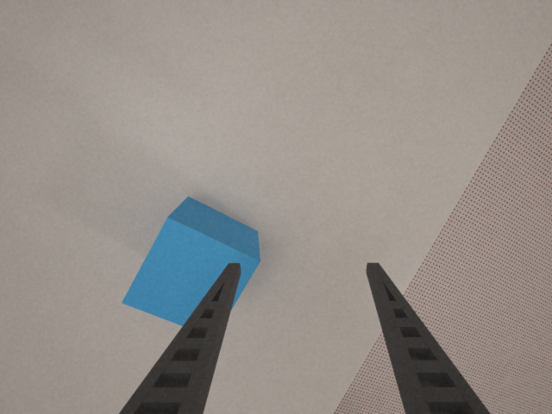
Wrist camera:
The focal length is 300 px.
<question>Tell me: the block at column 191, row 260 or the spot at column 29, row 297, which is nearer the camera?</question>
<answer>Between the spot at column 29, row 297 and the block at column 191, row 260, the nearer to the camera turns out to be the block at column 191, row 260.</answer>
<question>Between the spot at column 342, row 32 and the block at column 191, row 260, what's the distance in centimeters?</question>
<answer>The vector from the spot at column 342, row 32 to the block at column 191, row 260 has a length of 14.1 centimetres.</answer>
<question>Estimate the distance from the camera to the spot at column 288, row 320. (Unit: centimeters)</question>
<answer>The estimated depth of the spot at column 288, row 320 from the camera is 19.7 centimetres.</answer>
<question>Which is at a greater distance from the camera, the spot at column 342, row 32 or the spot at column 291, row 388?</question>
<answer>Of the spot at column 342, row 32 and the spot at column 291, row 388, the one with the larger depth is the spot at column 291, row 388.</answer>
<question>Measure the spot at column 29, row 297 to the spot at column 341, row 137, straight line. (Unit: centimeters)</question>
<answer>The 3D distance between the spot at column 29, row 297 and the spot at column 341, row 137 comes to 19.8 centimetres.</answer>
<question>Need the closer of the spot at column 522, row 99 and the spot at column 236, row 0 to the camera.</question>
<answer>Comparing the spot at column 522, row 99 with the spot at column 236, row 0, the nearer to the camera is the spot at column 236, row 0.</answer>
<question>I'd like the distance from the camera to the spot at column 341, row 137. (Unit: centimeters)</question>
<answer>The camera sees the spot at column 341, row 137 at a depth of 17.2 centimetres.</answer>
